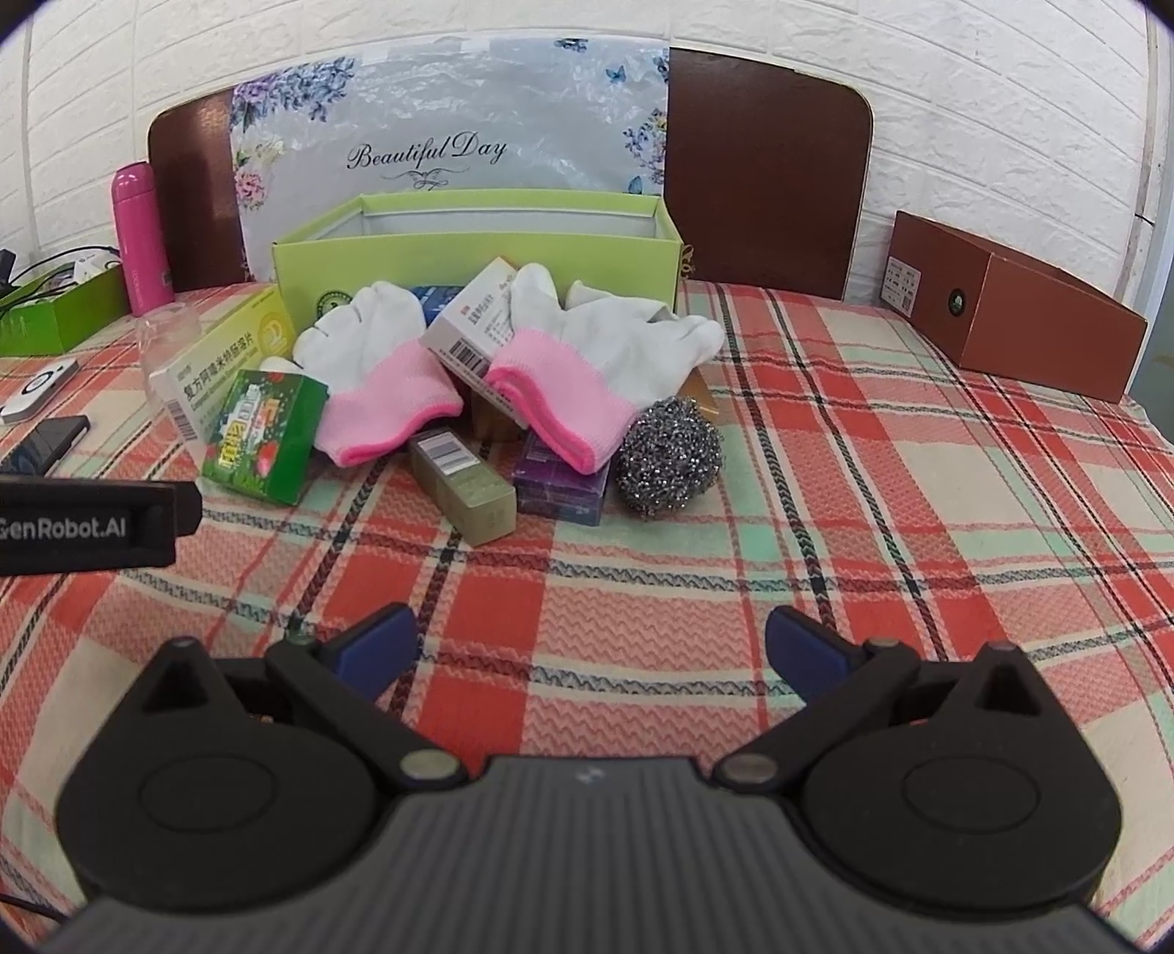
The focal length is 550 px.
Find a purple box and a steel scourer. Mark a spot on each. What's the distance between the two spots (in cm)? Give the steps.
Purple box: at (562, 489), depth ≈ 23.0 cm
Steel scourer: at (668, 463), depth ≈ 22.9 cm
Gap in the image plane ≈ 4.6 cm
Depth gap = 23.0 - 22.9 = 0.1 cm
Distance = √(gap in the image plane² + depth gap²) = √(4.6² + 0.1²) = 4.6 cm
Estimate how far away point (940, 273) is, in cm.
40.9
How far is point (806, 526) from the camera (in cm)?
24.5
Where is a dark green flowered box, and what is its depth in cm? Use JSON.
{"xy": [265, 441], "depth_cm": 22.6}
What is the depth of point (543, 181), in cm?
48.3
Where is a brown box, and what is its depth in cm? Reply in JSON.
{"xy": [1013, 309], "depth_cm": 35.4}
